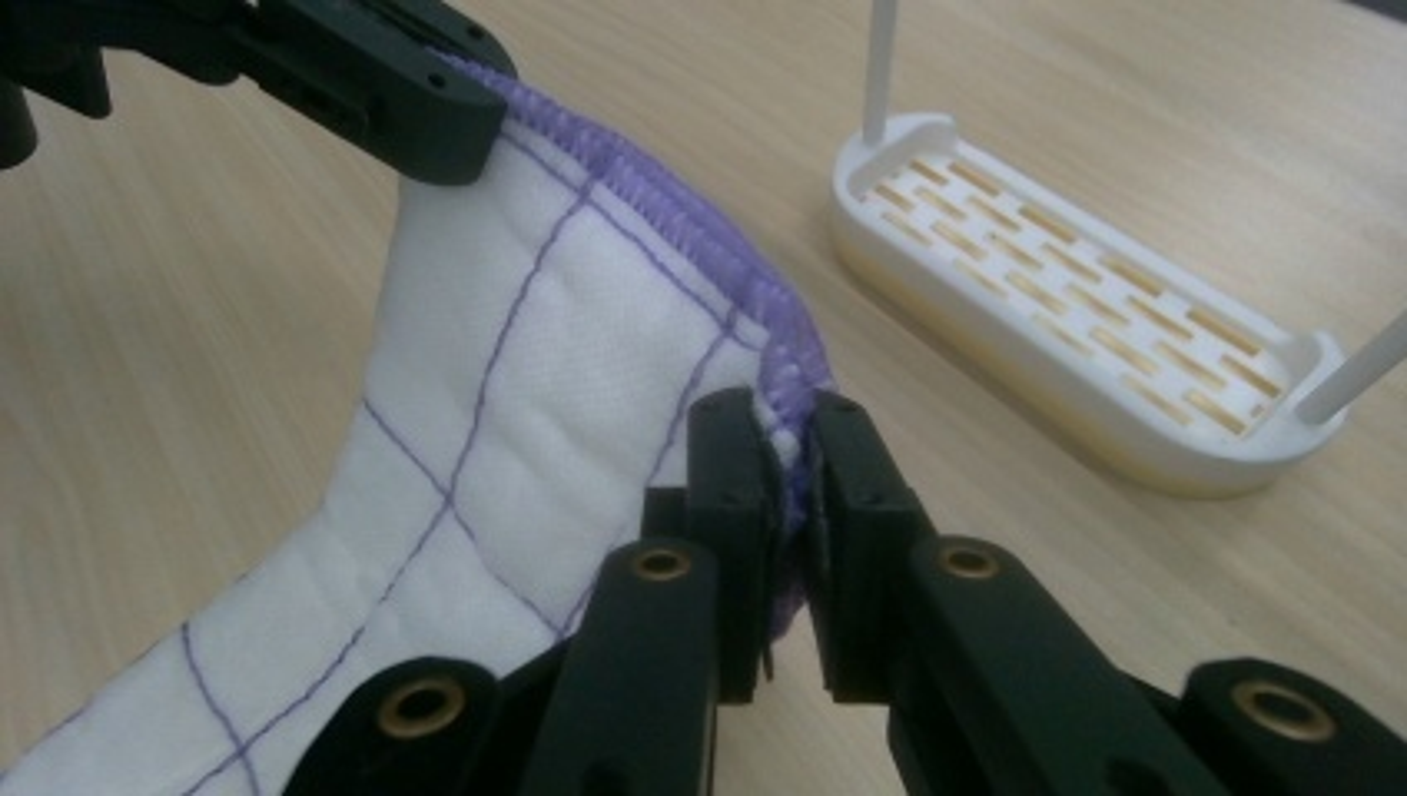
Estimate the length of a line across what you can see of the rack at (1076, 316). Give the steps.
Actual size ≈ 16.6 cm
Edges: (851, 139), (1332, 434)
Size in pixels = sqrt((1332 - 851)^2 + (434 - 139)^2) = 564 px
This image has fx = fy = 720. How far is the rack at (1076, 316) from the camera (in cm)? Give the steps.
Depth = focal length * actual size / size in pixels = 720 * 16.6 / 564 = 21.2 cm
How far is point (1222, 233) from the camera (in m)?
0.254
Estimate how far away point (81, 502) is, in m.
0.241
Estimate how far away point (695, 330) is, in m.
0.107
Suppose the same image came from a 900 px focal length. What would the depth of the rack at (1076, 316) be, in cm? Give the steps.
Depth = focal length * actual size / size in pixels = 900 * 16.6 / 564 = 26.5 cm
